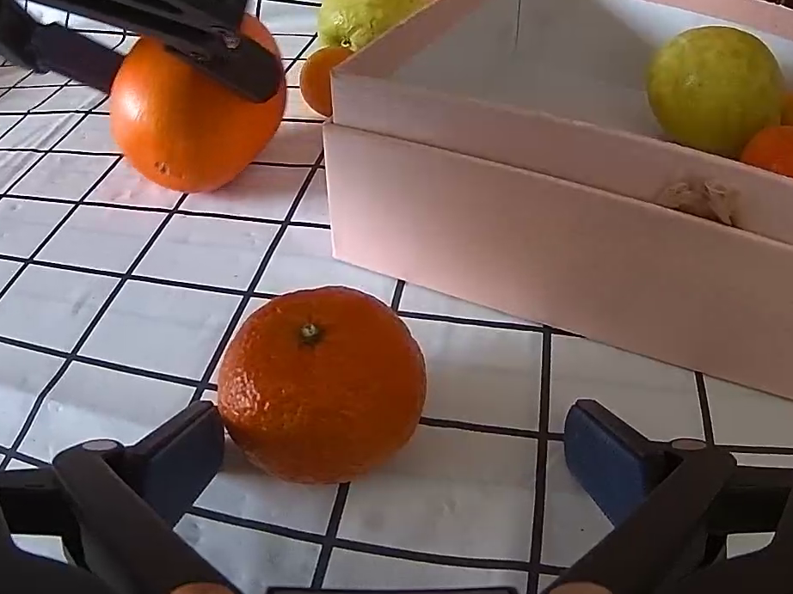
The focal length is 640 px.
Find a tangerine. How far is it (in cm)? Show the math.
Location: (320, 376)
Edges: (231, 438), (409, 332)
Span in the image = √((409 - 231)² + (438 - 332)²) = 207 px
True span ≈ 4.6 cm
Distance from the camera = focal length × true span / span in the image = 640 × 4.6 / 207 = 14.2 cm
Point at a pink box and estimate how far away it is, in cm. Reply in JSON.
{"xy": [501, 162], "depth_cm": 16.3}
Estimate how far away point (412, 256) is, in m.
0.195
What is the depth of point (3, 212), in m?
0.242
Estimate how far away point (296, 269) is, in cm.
21.1
